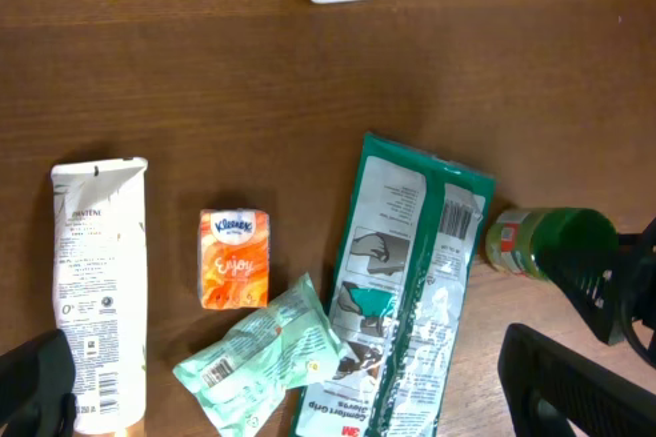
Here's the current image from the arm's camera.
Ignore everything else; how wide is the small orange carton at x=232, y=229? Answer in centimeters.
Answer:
I'd estimate 5.2 centimeters.
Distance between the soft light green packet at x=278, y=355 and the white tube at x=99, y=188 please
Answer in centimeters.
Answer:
Around 18.1 centimeters.
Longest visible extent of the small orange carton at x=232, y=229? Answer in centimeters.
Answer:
About 7.5 centimeters.
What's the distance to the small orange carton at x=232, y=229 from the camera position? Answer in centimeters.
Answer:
33.4 centimeters or so.
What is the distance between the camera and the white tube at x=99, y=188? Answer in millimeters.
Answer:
I'd estimate 311 millimeters.
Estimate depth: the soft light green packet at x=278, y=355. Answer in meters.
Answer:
Estimated at 0.331 meters.
